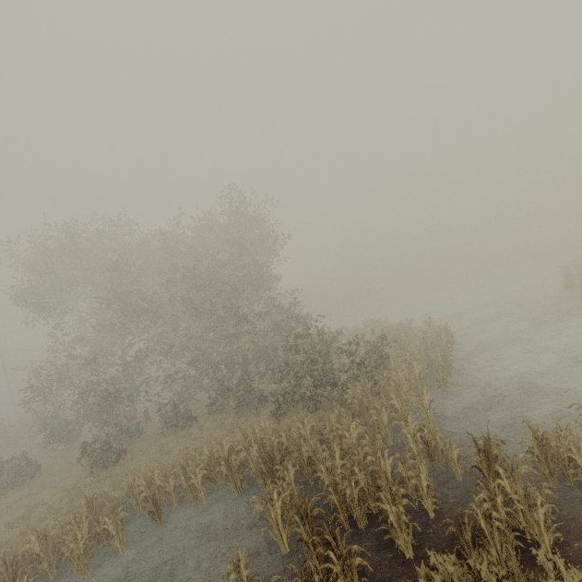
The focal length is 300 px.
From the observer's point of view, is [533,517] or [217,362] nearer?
[533,517]

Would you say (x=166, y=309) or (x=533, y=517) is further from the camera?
(x=166, y=309)

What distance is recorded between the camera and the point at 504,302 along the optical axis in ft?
95.5

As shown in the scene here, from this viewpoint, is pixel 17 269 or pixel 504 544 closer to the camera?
pixel 504 544

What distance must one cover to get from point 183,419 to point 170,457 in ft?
13.3

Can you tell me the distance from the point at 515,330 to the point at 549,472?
1529 cm

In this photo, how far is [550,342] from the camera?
16503 millimetres

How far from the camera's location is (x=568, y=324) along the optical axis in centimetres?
1825

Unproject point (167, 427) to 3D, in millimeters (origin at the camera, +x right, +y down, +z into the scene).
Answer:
(-8541, 9430, 20397)

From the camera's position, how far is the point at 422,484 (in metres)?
7.89

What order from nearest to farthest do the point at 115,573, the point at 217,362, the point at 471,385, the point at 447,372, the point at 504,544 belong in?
the point at 504,544 < the point at 115,573 < the point at 471,385 < the point at 447,372 < the point at 217,362

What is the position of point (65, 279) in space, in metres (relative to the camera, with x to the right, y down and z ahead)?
(-17.69, -0.86, 23.11)

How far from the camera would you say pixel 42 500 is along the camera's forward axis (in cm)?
1614

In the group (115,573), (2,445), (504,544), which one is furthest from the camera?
(2,445)

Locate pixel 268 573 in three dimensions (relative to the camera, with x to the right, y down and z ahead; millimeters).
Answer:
(-591, 7499, 7850)

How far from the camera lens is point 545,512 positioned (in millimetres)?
6758

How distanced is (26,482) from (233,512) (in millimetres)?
19044

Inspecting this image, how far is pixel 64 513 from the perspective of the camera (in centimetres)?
1426

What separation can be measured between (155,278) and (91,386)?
8.41 meters

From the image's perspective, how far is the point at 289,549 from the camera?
27.5 feet

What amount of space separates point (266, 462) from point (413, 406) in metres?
7.58
